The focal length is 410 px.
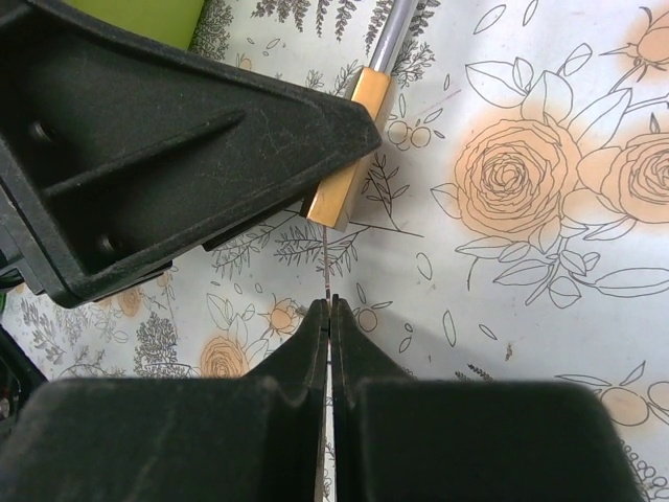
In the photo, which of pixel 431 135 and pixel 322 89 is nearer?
pixel 431 135

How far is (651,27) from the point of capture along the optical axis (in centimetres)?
11.7

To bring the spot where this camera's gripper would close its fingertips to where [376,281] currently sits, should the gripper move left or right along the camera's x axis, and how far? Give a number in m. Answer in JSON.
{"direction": "right", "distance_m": 0.018}

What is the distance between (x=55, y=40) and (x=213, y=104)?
39 mm

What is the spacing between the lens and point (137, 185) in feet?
0.333

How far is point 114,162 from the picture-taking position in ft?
0.305

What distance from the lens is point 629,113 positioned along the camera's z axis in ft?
0.392

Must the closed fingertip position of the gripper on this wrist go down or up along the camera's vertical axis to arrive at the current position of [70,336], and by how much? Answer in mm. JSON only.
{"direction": "down", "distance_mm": 47}

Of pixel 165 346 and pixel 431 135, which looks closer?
pixel 431 135

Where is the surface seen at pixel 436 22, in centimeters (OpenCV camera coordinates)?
(3.9, -8.9, 15.6)

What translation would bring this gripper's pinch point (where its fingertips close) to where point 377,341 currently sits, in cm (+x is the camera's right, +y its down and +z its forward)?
(1.9, 1.6, 1.7)

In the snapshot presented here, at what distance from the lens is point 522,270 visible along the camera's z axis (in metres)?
0.136

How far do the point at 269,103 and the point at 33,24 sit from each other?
0.178 ft

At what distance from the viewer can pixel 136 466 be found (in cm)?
3.0

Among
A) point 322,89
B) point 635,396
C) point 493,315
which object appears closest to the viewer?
point 635,396

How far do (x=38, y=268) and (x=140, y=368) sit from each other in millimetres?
206

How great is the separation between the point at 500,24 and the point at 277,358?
5.30 inches

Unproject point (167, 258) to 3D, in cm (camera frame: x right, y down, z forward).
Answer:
(-4.1, 0.1, 10.0)

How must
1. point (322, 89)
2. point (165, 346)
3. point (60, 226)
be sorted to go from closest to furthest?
point (60, 226)
point (322, 89)
point (165, 346)

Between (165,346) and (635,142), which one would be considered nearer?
(635,142)

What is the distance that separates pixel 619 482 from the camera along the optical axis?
0.097 ft

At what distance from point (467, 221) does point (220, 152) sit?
0.291 ft

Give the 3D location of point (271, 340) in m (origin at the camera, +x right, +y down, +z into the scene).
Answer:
(-0.031, 0.041, 0.201)

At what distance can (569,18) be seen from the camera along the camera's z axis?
0.129 metres

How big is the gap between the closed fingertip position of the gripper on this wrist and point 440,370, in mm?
47

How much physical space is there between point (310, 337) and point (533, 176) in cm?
9.0

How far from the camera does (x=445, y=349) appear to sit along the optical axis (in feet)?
0.492
